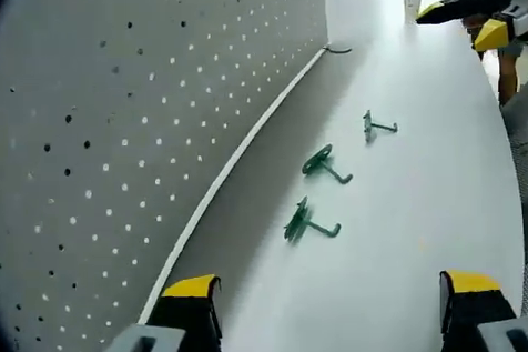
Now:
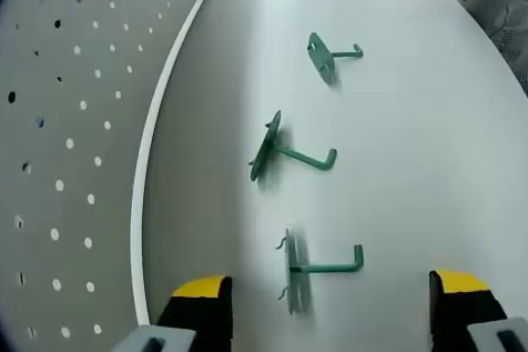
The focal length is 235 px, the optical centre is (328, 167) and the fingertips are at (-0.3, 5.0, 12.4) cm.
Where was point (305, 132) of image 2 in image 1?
[342, 164]
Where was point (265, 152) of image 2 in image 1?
[315, 163]
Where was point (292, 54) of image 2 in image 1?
[353, 118]
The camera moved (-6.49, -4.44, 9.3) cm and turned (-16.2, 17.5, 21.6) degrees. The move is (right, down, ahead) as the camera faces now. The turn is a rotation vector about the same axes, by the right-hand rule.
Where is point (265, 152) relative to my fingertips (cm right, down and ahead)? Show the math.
Match in image 1: (315, 163)
Lens distortion: small
Without the rotation = (315, 163) rotated by (16.2, -17.5, -21.6) degrees = (224, 113)
Shift in x = 224 - 265 = -41 px
Pixels from centre = 224 - 328 = -104 px
Depth = (focal length * move right - pixels from centre * move ahead) / shift = (235 * (-6.49) - (-104) * 9.3) / (-41) = (-1525.15 - (-967.2)) / (-41) = -557.95 / (-41) = 13.6 cm
Right of the camera = (x - centre x) * depth / focal length = (265 - 328) * 13.6 / 235 = -3.6 cm
Down from the camera = (y - centre y) * depth / focal length = (152 - 167) * 13.6 / 235 = -0.9 cm
Offset = (right, down, depth) - fingertips = (-3.6, -0.9, 13.6) - (-0.3, 5.0, 12.4) = (-3.3, -5.9, 1.2) cm
If I closed now, would that point be between the fingertips? no
